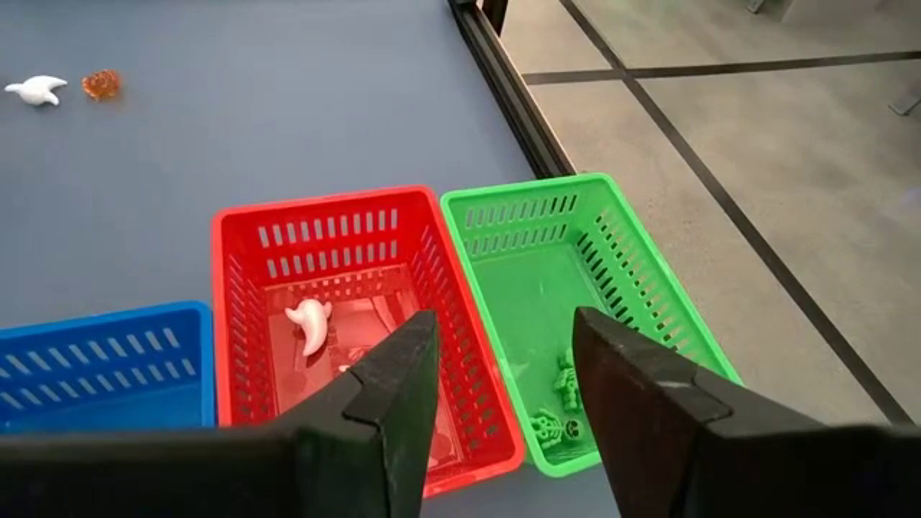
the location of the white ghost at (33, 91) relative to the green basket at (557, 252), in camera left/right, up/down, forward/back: 36.4 centimetres left, 11.3 centimetres up and 0.5 centimetres forward
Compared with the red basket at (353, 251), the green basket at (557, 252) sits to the right in the photo.
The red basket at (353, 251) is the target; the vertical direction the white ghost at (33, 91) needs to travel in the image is down.
